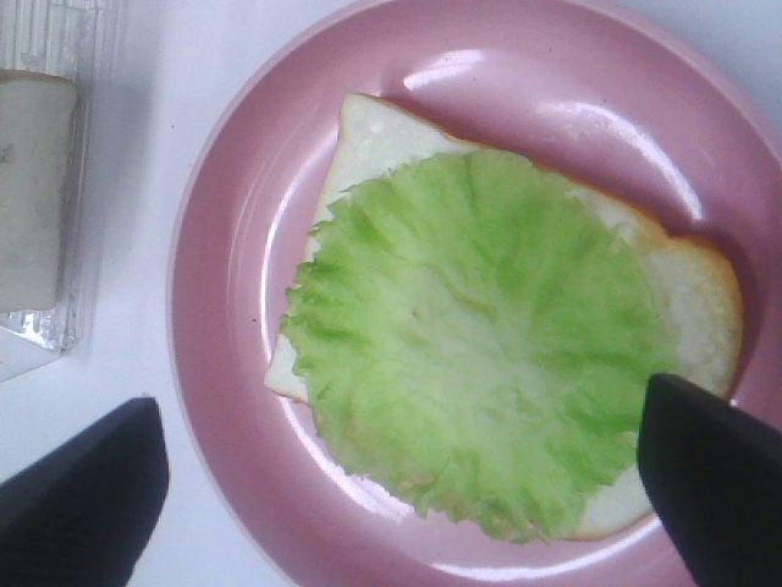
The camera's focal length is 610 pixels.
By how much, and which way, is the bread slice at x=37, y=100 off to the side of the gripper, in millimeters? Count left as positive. 144
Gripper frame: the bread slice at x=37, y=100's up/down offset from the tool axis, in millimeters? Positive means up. 47
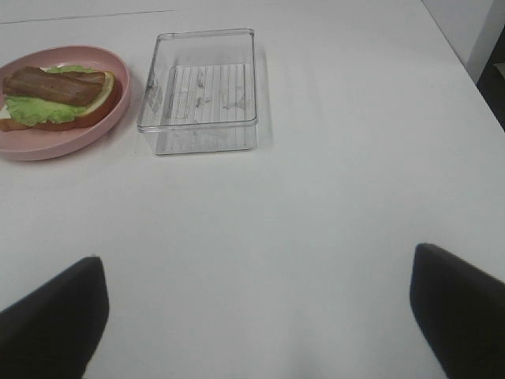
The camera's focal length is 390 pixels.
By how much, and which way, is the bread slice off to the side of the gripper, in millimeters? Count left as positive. 176
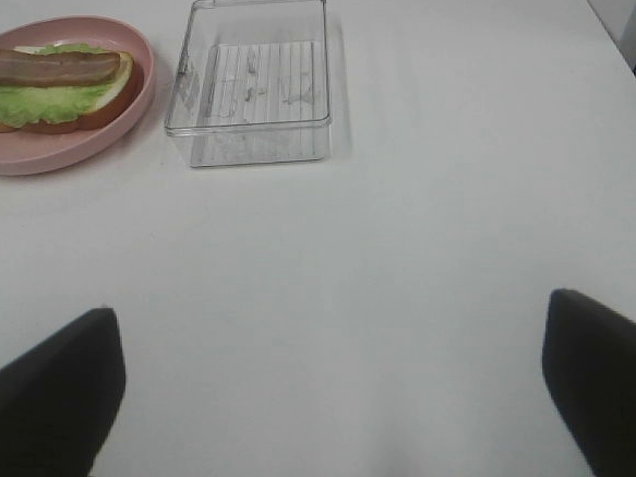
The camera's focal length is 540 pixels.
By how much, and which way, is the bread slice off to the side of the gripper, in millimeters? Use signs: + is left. 177
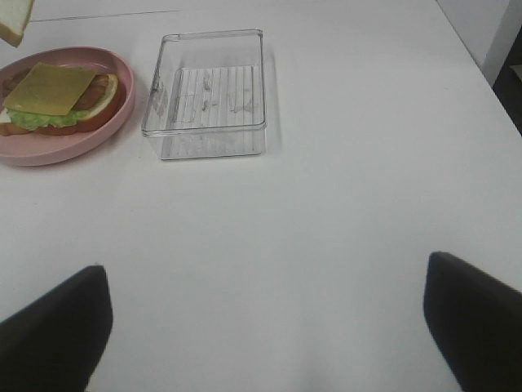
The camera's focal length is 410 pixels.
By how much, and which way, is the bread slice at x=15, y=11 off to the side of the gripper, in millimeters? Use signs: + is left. 239
